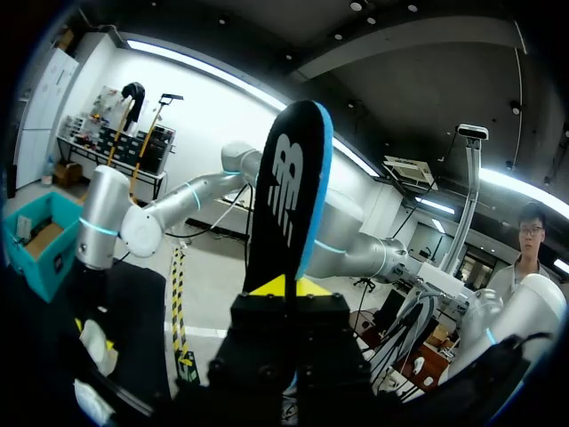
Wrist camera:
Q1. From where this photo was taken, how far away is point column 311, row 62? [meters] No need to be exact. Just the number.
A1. 2.0

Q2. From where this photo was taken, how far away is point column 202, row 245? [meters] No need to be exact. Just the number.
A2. 2.6

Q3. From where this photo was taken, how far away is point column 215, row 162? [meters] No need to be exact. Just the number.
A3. 2.9

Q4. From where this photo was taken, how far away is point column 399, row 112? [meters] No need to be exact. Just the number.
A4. 2.8

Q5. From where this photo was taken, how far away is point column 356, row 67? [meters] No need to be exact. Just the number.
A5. 2.2

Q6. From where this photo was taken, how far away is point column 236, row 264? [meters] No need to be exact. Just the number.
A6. 2.6

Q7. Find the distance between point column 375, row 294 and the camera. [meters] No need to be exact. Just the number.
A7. 3.6

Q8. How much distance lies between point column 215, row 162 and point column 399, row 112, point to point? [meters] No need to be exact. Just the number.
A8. 3.5

